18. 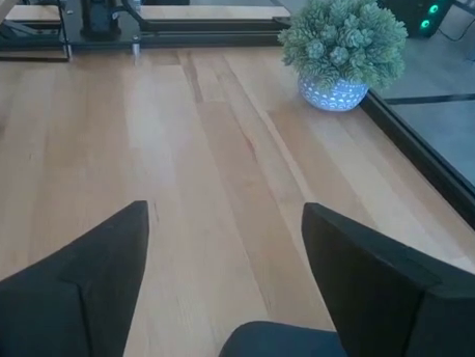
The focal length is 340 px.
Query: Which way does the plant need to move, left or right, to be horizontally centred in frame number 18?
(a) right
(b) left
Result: (b) left
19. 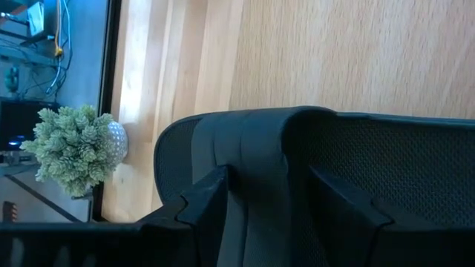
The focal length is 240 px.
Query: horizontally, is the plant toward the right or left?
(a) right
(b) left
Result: (b) left
